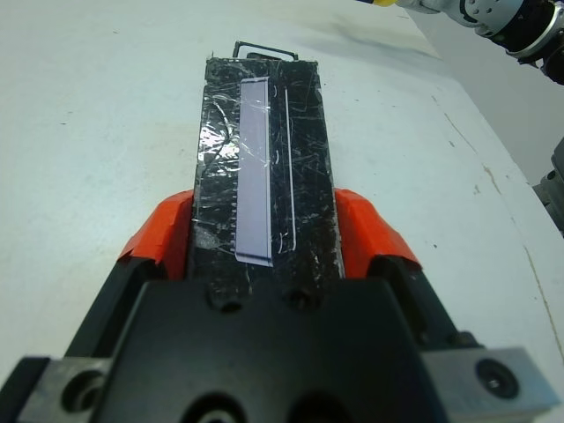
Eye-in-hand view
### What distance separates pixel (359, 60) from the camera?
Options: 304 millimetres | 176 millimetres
304 millimetres

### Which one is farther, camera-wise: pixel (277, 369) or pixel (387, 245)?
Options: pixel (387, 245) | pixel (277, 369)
pixel (387, 245)

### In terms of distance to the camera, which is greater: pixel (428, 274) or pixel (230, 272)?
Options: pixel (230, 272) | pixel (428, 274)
pixel (428, 274)

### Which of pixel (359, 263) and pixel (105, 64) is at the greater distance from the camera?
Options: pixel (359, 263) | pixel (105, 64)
pixel (105, 64)

